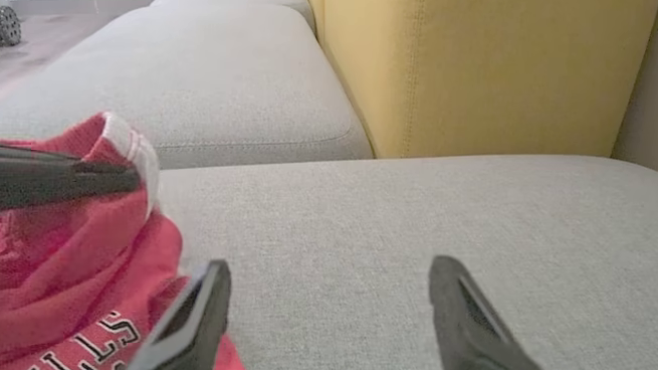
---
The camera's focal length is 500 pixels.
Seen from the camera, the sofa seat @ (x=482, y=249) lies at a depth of 33.4 cm.
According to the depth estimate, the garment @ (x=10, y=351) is 19.0 cm from the camera.
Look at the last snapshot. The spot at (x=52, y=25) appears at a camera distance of 330.3 cm.
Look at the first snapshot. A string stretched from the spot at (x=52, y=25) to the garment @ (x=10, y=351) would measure 371.0 cm.
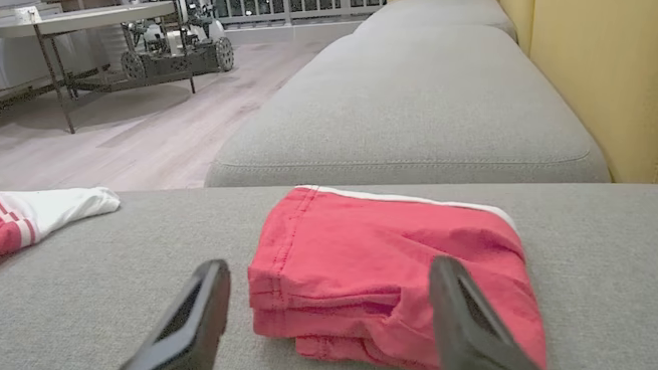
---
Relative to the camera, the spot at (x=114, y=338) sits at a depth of 29.9 cm.
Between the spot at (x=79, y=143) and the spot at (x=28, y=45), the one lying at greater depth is the spot at (x=28, y=45).
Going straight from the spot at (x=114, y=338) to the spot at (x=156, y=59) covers 297.2 cm.
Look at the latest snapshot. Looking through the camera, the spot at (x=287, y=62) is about 328.7 cm away.
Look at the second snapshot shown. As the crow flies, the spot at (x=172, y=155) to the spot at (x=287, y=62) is 164.5 cm.
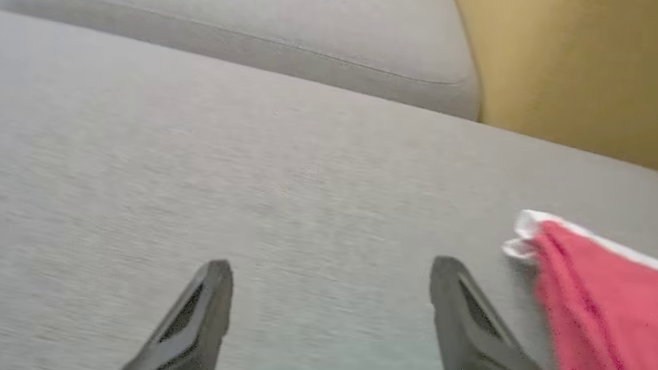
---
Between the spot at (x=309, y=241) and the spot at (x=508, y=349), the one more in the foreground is the spot at (x=508, y=349).
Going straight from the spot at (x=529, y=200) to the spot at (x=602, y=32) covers 26.5 cm.
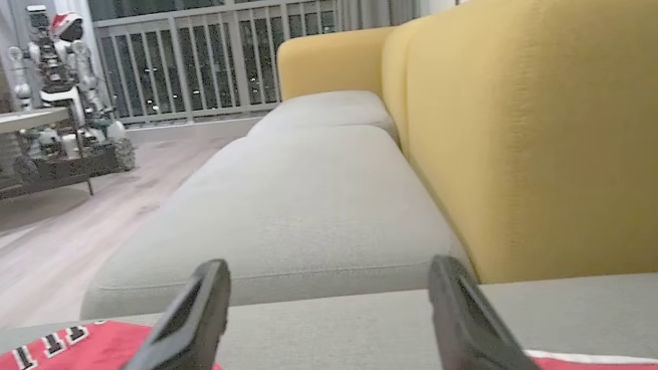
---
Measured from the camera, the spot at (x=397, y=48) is 198.7 cm away.
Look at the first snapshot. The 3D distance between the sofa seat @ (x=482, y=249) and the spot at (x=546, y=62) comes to 35.1 cm.
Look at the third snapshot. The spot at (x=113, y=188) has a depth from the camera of 22.4 cm.
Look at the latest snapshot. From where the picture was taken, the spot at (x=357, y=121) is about 176.7 cm away.
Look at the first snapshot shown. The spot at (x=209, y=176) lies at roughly 44.3 cm from the camera.
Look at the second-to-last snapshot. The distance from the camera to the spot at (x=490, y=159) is 33.4 cm.
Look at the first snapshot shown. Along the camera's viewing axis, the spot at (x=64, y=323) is 19.8 cm out.
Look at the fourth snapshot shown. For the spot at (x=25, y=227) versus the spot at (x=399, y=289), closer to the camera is the spot at (x=399, y=289).
